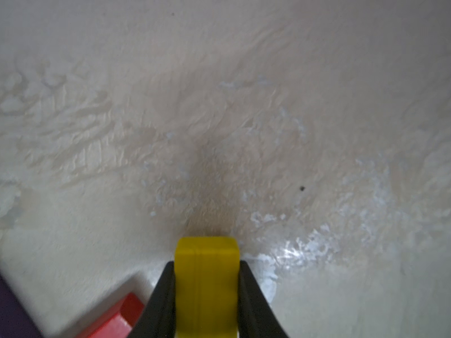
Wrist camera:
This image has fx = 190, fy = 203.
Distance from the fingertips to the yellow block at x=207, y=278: 0.014 metres.
